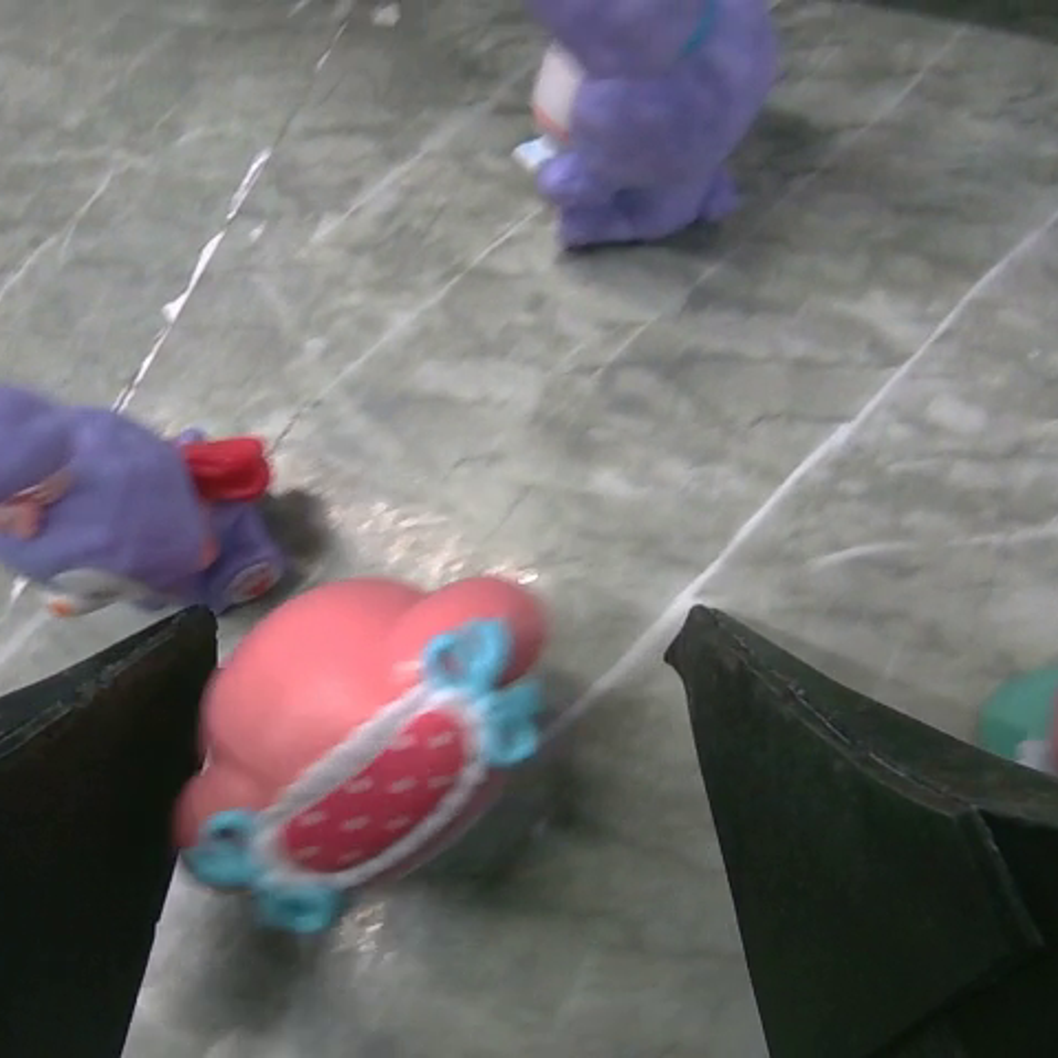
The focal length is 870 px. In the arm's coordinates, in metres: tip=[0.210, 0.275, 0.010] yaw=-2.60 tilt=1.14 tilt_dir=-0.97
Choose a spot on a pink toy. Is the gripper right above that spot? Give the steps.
Pink toy: at (371, 715)
Going straight down, the gripper lands at: (448, 631)
Gap right in the image ≈ 0.000 m
Gap up in the image ≈ -0.016 m
Image right, in the arm's axes = (cos(yaw), sin(yaw)) = (cos(-2.60), sin(-2.60)) = (-0.857, -0.516)
Image up, in the arm's axes = (-sin(yaw), cos(yaw)) = (0.516, -0.857)
Move = gap right × image right + gap up × image up = 0.000 × (-0.857, -0.516) + (-0.016) × (0.516, -0.857) = (-0.008, 0.014) m
New position = tip + move = (0.210, 0.275) + (-0.008, 0.014) = (0.202, 0.289) m
Length of the move = √((-0.008)² + 0.014²) = 0.016 m
Lined up (within 0.02 m)? 0.016 < 0.02, so yes
